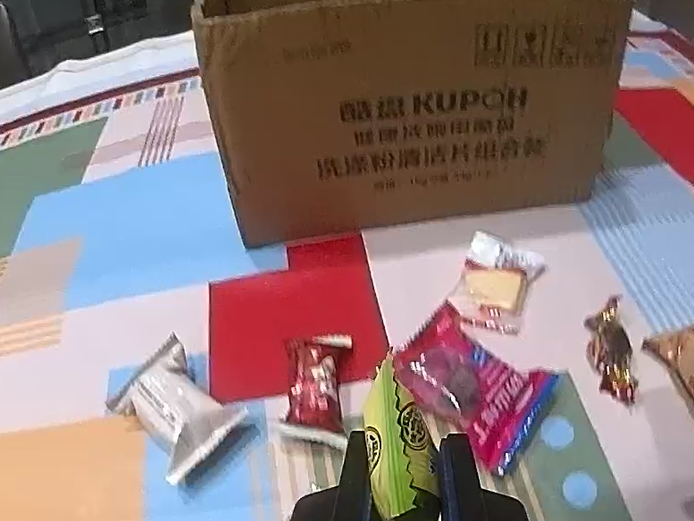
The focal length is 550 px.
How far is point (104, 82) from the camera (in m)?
0.53
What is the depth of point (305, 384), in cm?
24.8
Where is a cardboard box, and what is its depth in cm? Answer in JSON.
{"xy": [422, 79], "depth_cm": 26.1}
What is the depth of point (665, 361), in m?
0.27
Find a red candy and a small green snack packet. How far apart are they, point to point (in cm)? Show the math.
Red candy: at (496, 402), depth ≈ 23.6 cm
Small green snack packet: at (397, 434), depth ≈ 10.0 cm
Difference across the image ≈ 4.4 cm
Depth difference = 23.6 - 10.0 = 13.6 cm
Straight-line distance = √(difference across the image² + depth difference²) = √(4.4² + 13.6²) = 14.3 cm
